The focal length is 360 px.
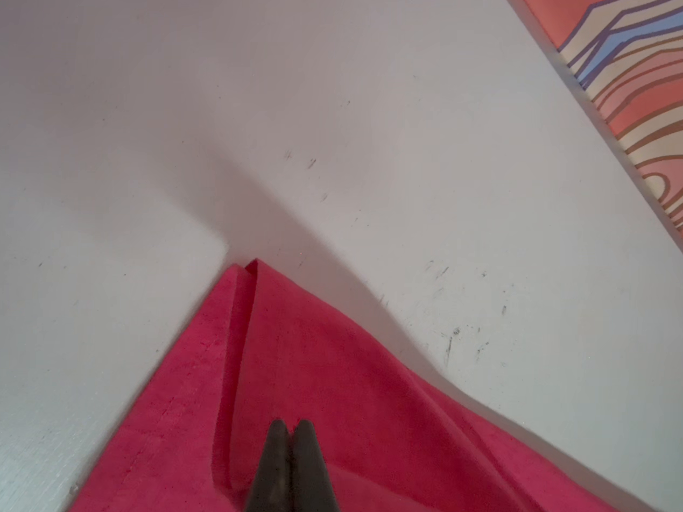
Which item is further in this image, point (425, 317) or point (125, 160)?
point (425, 317)

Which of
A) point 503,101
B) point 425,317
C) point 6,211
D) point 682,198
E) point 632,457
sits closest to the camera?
point 6,211

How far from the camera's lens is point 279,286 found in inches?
7.14

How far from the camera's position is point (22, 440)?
0.426 feet

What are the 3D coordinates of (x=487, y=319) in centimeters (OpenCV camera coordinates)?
(9.4, 3.8, 25.9)

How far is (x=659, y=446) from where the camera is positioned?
36.1cm

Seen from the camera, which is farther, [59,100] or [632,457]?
[632,457]

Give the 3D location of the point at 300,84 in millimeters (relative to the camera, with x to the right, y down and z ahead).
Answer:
(-23, -86, 189)

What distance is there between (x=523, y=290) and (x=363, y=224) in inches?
5.40

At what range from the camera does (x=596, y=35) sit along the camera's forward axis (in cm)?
30.2

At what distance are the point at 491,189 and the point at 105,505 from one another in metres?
0.270

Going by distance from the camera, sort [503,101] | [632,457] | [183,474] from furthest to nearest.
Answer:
[632,457], [503,101], [183,474]

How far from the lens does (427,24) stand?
0.232 m

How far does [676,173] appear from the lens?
368 mm

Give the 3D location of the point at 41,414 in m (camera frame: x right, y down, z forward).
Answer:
(-0.122, 0.061, 0.133)

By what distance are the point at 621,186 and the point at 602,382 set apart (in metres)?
0.149

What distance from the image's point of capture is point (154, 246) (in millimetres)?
153

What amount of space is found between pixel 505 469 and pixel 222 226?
23.4cm

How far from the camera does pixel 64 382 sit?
0.137 meters

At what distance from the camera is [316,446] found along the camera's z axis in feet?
0.276

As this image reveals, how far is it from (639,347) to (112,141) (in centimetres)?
41.7

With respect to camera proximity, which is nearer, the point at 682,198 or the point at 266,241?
the point at 266,241

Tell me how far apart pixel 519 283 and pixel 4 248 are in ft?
0.970
